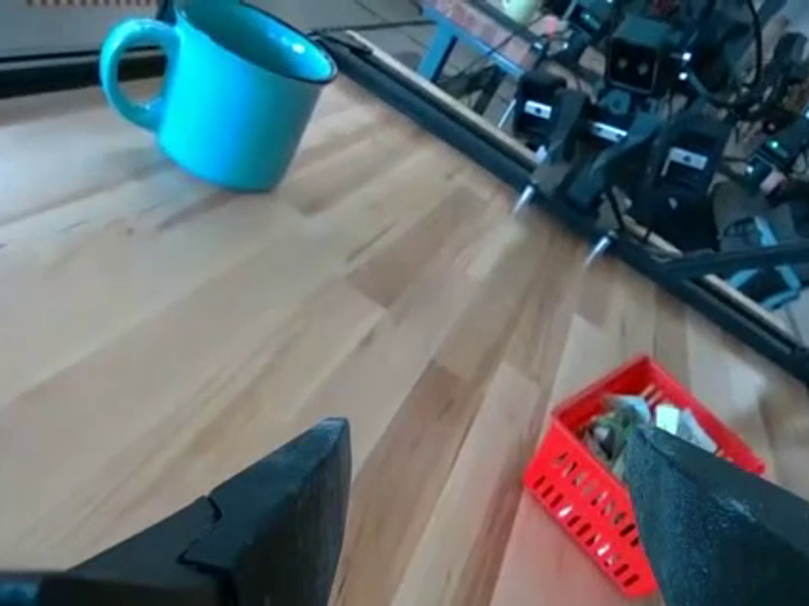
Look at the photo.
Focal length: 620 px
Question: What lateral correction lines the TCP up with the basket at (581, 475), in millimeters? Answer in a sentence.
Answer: The lateral move that lines the hand up with the basket at (581, 475) is 65 mm right.

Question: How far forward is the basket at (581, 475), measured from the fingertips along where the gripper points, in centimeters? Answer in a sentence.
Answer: The basket at (581, 475) lies ahead of the gripper tips, along the gripper axis, by 19.7 cm.

